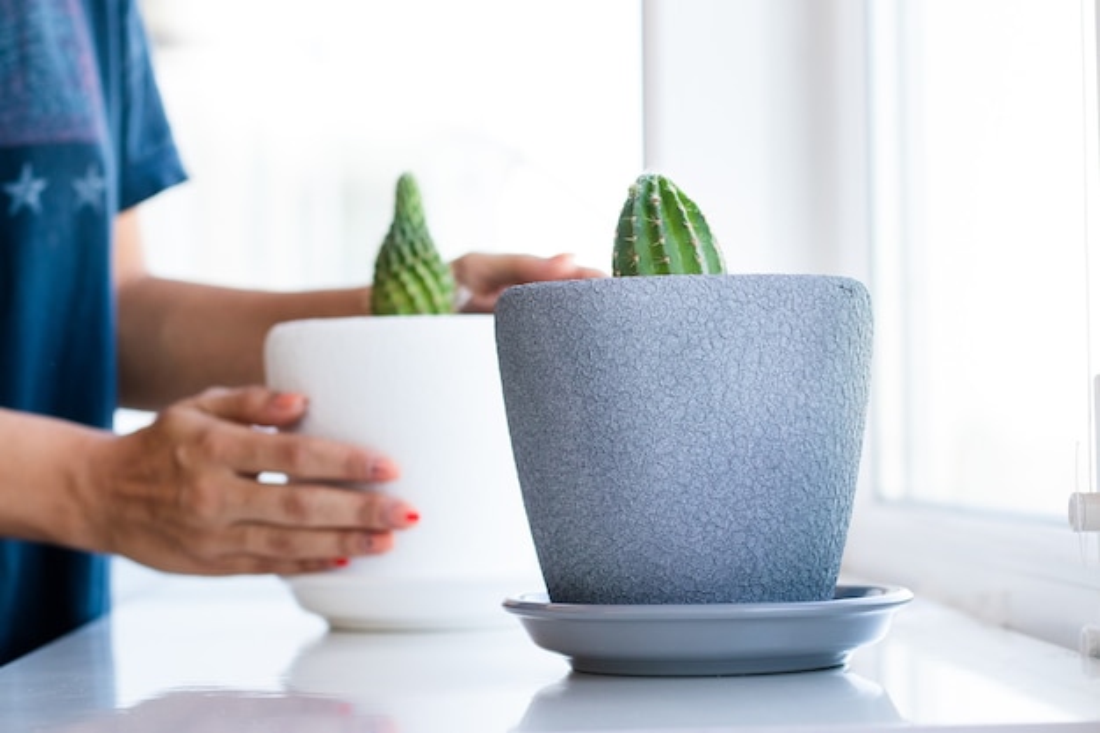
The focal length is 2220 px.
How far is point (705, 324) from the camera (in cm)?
99.7
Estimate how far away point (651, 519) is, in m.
1.008
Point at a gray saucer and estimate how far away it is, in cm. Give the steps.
Location: (712, 631)
Edge pixels: (529, 635), (888, 628)
Apparent size = √((888 - 529)² + (635 - 628)²) = 359 px
Physical size ≈ 16.1 cm
Depth = focal length · physical size / apparent size = 2220 · 16.1 / 359 = 99.6 cm
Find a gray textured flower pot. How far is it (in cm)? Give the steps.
Location: (686, 433)
Edge pixels: (510, 429), (861, 436)
Apparent size = √((861 - 510)² + (436 - 429)²) = 351 px
Physical size ≈ 16.0 cm
Depth = focal length · physical size / apparent size = 2220 · 16.0 / 351 = 101.2 cm
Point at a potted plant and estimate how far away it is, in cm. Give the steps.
Location: (424, 431)
Edge pixels: (399, 178), (445, 624)
Apparent size = √((445 - 399)² + (624 - 178)²) = 448 px
Physical size ≈ 25.7 cm
Depth = focal length · physical size / apparent size = 2220 · 25.7 / 448 = 127.4 cm
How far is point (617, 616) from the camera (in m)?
0.987
